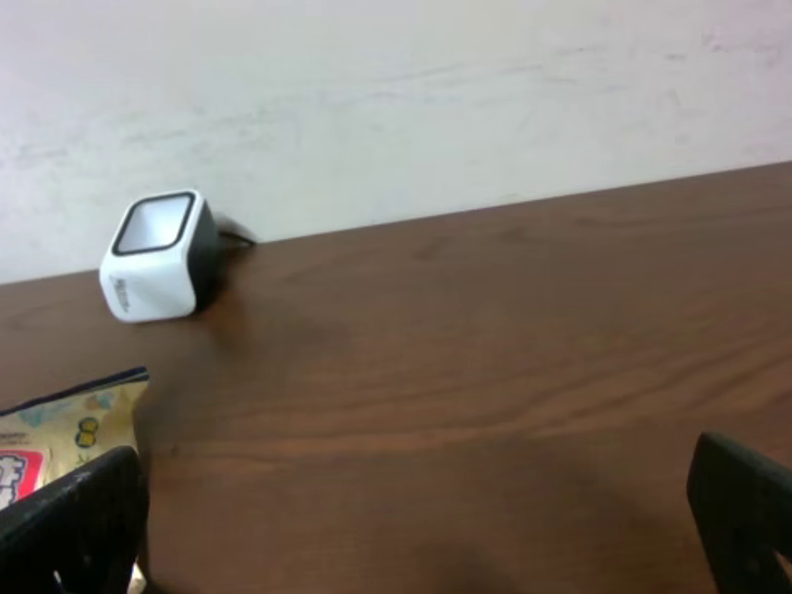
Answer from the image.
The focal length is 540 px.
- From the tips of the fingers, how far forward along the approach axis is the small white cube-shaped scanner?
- Approx. 0.368 m.
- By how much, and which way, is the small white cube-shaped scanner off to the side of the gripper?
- 0.223 m to the left, more or less.
